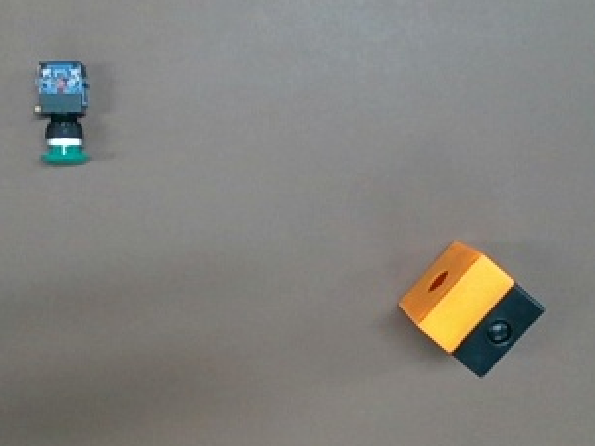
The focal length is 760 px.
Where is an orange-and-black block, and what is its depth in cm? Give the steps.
Location: (466, 303)
Edge pixels: (428, 268), (512, 345)
Apparent size = √((512 − 428)² + (345 − 268)²) = 114 px
Real size ≈ 9.0 cm
Depth = focal length × real size ÷ apparent size = 760 × 9.0 ÷ 114 = 60.0 cm
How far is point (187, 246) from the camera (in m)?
0.63
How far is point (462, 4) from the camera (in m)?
0.60
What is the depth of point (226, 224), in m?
0.63
